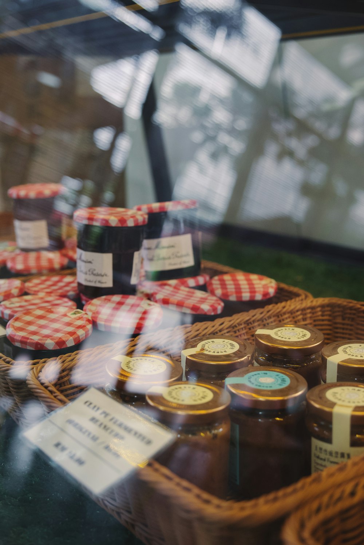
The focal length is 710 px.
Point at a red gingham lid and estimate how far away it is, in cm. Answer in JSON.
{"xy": [48, 328], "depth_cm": 69.4}
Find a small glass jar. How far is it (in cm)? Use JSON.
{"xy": [266, 430], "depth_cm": 53.9}
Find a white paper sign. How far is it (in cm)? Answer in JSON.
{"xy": [99, 439], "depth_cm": 50.6}
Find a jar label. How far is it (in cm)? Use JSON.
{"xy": [167, 253], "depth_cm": 85.1}
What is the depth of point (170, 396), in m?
0.536
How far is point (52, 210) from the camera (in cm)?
102.7
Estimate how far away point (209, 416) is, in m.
0.513
